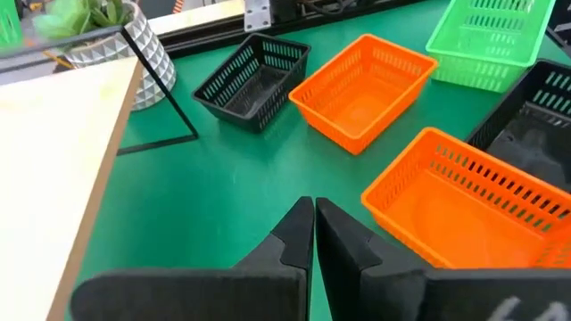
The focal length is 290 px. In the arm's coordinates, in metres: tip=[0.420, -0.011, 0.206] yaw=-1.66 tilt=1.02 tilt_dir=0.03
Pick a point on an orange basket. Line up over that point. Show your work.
Orange basket: pixel (359, 92)
Where the gripper would land: (342, 315)
Offset right in the image: about 0.058 m
Offset up in the image: about 0.284 m
Image right, in the arm's axes = (cos(yaw), sin(yaw)) = (cos(-1.66), sin(-1.66)) = (-0.089, -0.996)
Image up, in the arm's axes = (-sin(yaw), cos(yaw)) = (0.996, -0.089)
Move = offset right * image right + offset up * image up = 0.058 * (-0.089, -0.996) + 0.284 * (0.996, -0.089) = (0.278, -0.083) m
New position = tip + move = (0.420, -0.011) + (0.278, -0.083) = (0.698, -0.094) m
Length of the move = sqrt(0.278^2 + (-0.083)^2) = 0.290 m
Lined up before the move (within 0.02 m)? 0.290 >= 0.02, so no
